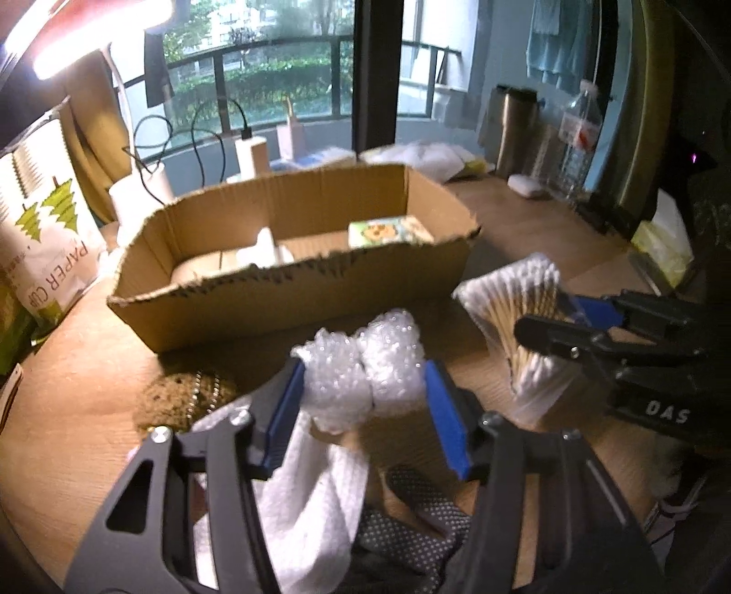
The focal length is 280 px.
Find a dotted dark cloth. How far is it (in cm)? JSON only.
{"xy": [411, 530], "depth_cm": 10.0}
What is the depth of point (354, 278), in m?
0.17
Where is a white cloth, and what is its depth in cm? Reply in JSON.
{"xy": [265, 249], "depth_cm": 20.8}
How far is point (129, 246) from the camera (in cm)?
16.1
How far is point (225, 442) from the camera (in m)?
0.06
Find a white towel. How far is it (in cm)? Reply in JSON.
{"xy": [315, 498], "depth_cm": 10.8}
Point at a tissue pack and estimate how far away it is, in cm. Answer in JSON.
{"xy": [389, 231], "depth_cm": 23.1}
